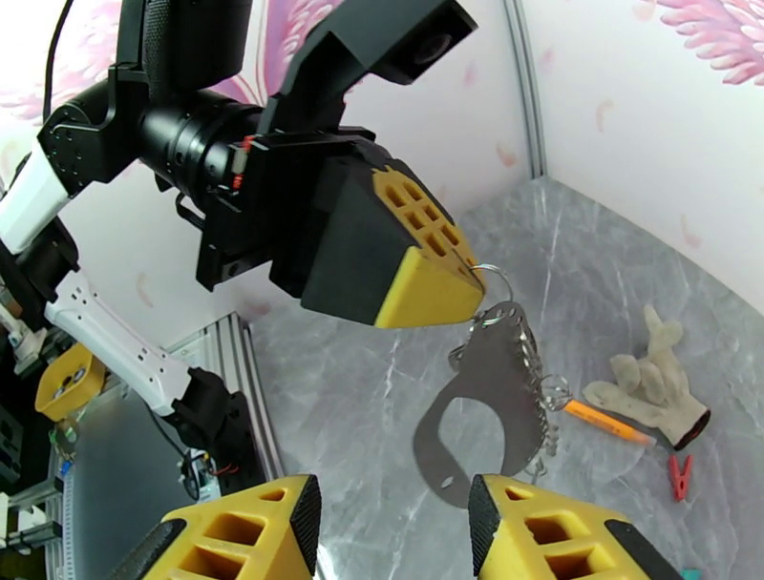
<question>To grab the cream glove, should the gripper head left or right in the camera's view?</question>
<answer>right</answer>
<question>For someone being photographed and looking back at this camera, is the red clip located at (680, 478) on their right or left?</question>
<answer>left</answer>
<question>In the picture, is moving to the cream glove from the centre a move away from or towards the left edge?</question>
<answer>away from</answer>
